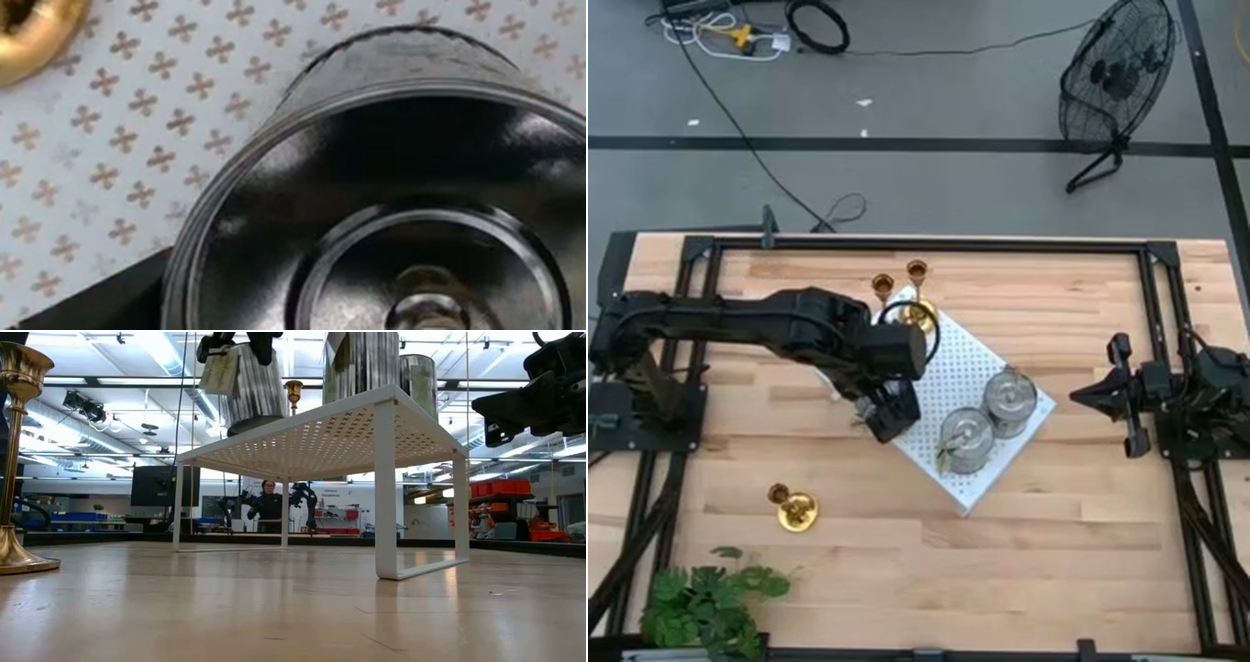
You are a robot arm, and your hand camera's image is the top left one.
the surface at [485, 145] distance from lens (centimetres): 8
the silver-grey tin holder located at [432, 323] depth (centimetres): 8
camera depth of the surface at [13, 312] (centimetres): 18
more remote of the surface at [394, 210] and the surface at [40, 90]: surface at [40, 90]
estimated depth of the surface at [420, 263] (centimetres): 9
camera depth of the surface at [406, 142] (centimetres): 8
